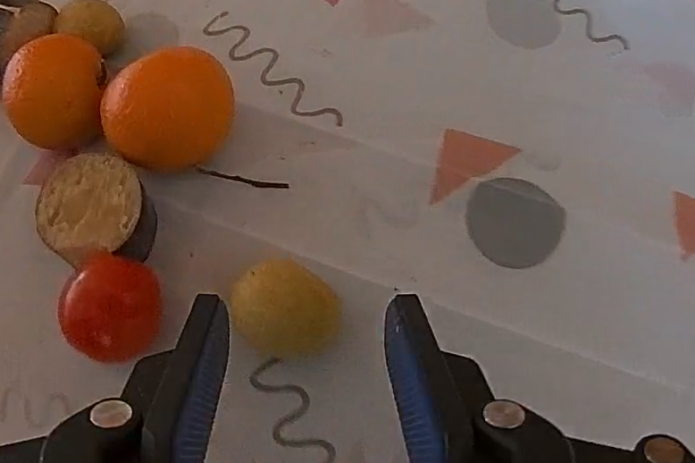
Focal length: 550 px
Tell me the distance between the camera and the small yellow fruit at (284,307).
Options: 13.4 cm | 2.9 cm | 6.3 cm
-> 13.4 cm
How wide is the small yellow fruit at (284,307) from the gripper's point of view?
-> 2.8 cm
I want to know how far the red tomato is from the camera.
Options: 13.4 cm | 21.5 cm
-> 13.4 cm
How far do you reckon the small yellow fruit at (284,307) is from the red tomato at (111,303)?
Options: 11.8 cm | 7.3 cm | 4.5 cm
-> 4.5 cm
